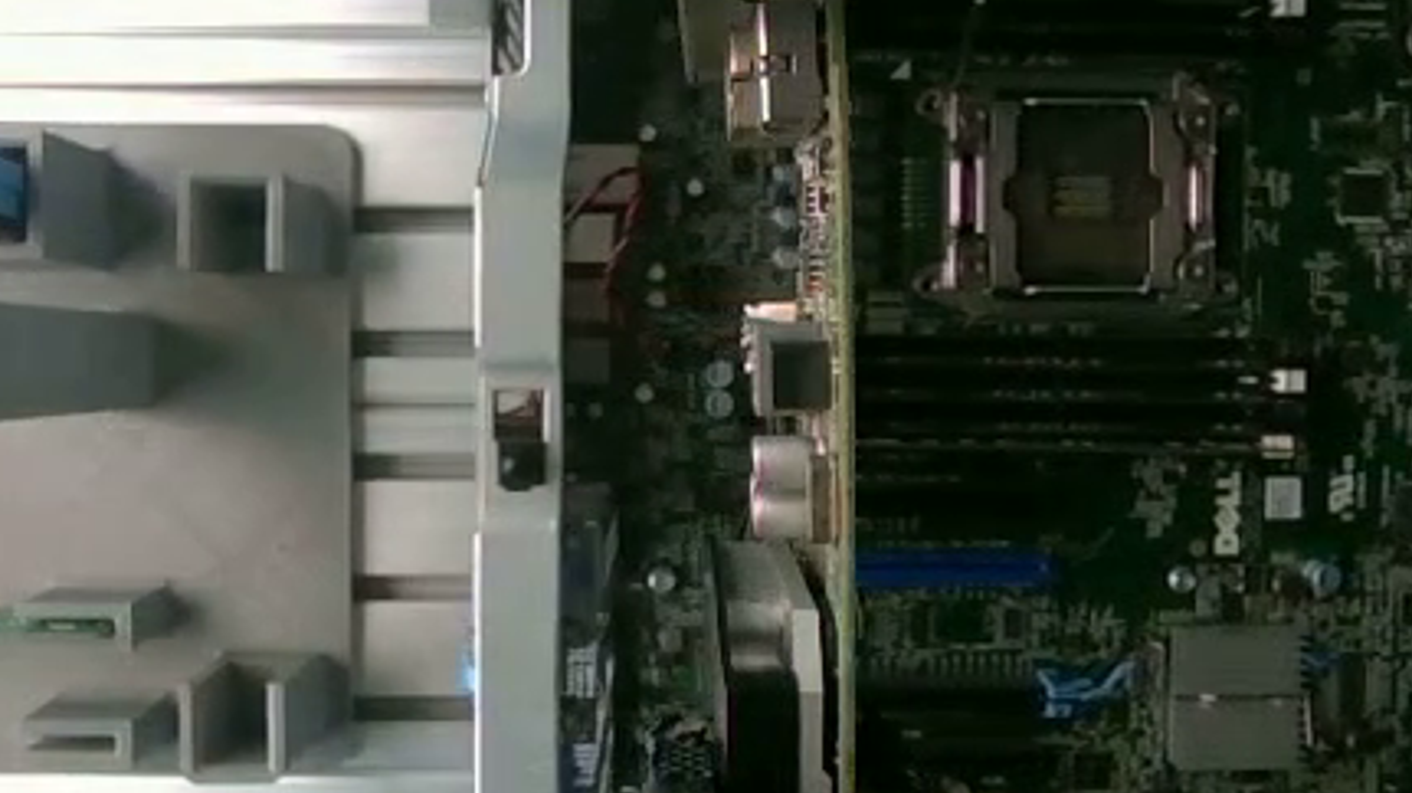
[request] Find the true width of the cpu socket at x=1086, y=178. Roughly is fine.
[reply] Around 83mm.
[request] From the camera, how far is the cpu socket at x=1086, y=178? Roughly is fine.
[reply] Around 401mm.
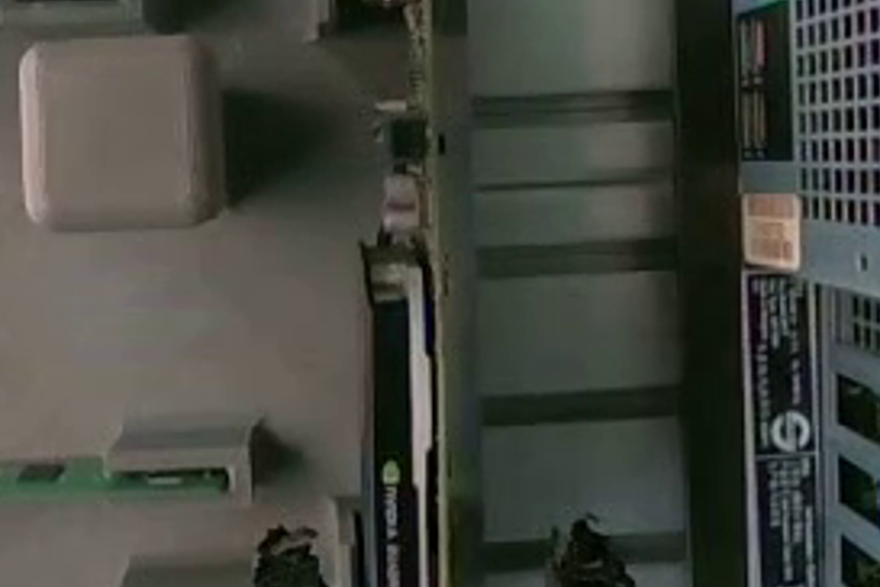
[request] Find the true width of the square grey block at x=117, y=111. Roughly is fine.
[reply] Around 29mm.
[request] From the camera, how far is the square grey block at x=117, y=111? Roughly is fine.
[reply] Around 189mm.
